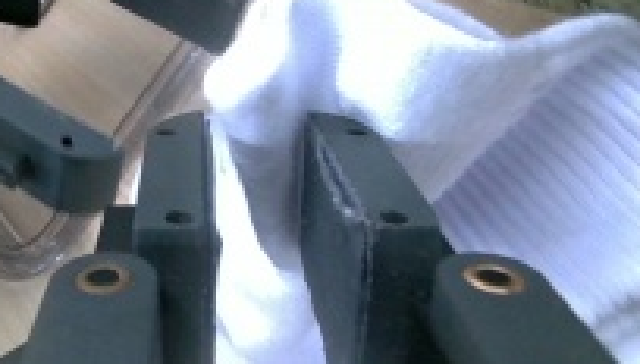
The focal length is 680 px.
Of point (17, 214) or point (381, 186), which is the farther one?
point (17, 214)

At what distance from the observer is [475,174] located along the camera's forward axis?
6.24 inches

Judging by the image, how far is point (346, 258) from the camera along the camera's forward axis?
8.3 cm

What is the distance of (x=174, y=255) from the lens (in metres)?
0.073

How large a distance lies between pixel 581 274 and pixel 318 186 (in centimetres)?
6.9

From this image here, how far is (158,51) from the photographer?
10.44 inches

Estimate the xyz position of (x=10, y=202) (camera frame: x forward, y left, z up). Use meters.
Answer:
(0.270, 0.129, -0.009)

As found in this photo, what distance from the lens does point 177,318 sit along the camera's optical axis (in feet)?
0.243

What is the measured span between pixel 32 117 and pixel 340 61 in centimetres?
6.6

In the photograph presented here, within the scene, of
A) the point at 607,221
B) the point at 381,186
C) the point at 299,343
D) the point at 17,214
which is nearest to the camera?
the point at 381,186

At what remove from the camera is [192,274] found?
74 millimetres

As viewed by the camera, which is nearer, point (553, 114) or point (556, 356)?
point (556, 356)

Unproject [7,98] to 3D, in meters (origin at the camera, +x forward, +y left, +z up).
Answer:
(0.133, 0.065, 0.017)

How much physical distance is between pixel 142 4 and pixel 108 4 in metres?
0.124

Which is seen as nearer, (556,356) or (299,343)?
(556,356)

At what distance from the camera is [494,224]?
15.7cm

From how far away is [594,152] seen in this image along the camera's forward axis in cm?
14.4

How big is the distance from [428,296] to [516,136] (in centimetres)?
8.1

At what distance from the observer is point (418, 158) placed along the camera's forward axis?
0.395ft

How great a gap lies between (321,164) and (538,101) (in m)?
0.072

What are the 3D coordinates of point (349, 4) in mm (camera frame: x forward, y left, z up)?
(109, -5, 28)

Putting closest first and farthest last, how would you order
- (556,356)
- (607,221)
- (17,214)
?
(556,356), (607,221), (17,214)
